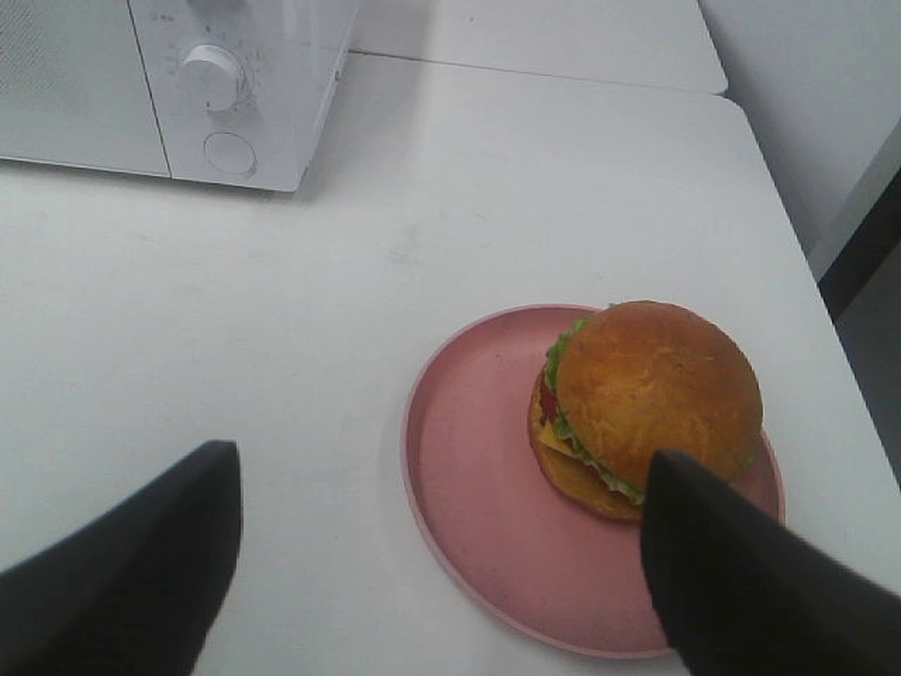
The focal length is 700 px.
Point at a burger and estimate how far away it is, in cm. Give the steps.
Position in the image: (648, 402)
Edges: (535, 451), (748, 362)
Size in pixels = √((748 - 535)² + (451 - 362)²) = 231 px
Physical size ≈ 11.3 cm
Distance = focal length · physical size / size in pixels = 700 · 11.3 / 231 = 34.2 cm
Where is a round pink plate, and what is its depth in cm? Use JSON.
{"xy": [472, 486], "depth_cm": 37.4}
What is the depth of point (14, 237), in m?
0.485
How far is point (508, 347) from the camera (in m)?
0.435
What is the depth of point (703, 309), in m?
0.491
